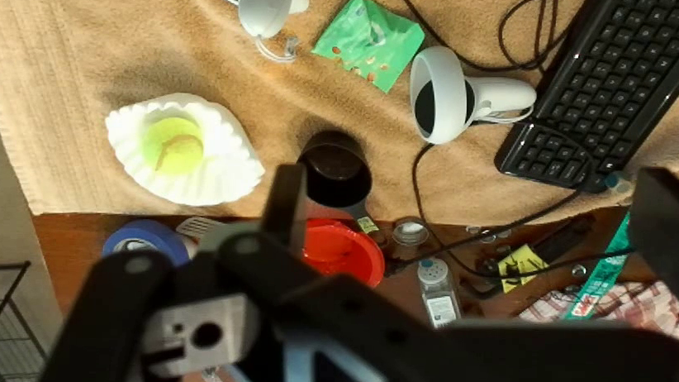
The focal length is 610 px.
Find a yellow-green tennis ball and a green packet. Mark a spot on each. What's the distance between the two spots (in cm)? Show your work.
Yellow-green tennis ball: pixel (172, 141), depth: about 62.0 cm
Green packet: pixel (370, 38), depth: about 57.5 cm
Difference across the image: about 22.5 cm
Depth difference = 62.0 - 57.5 = 4.5 cm
Total distance = sqrt(difference across the image^2 + depth difference^2) = sqrt(22.5^2 + 4.5^2) = 22.9 cm
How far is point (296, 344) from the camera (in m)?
0.094
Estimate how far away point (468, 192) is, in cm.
71.4
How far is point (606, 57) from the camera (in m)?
0.589
